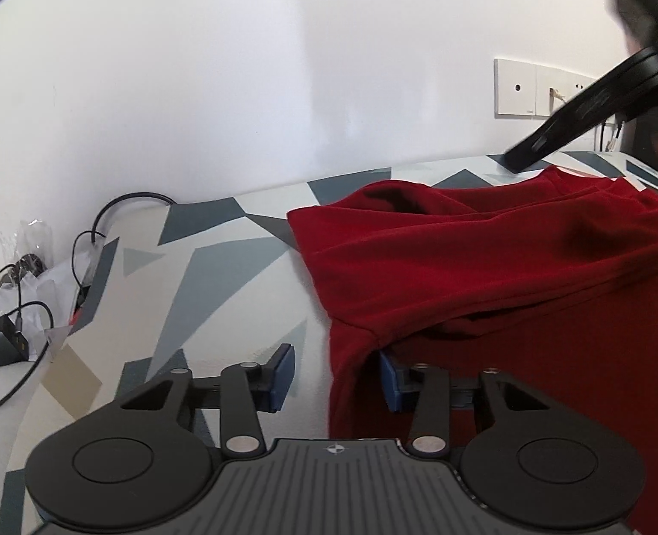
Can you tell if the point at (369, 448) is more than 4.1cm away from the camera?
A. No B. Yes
B
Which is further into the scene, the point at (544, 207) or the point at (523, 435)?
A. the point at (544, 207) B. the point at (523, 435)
A
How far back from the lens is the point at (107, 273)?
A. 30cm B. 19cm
A
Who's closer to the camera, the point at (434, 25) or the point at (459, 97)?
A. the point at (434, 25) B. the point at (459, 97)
A
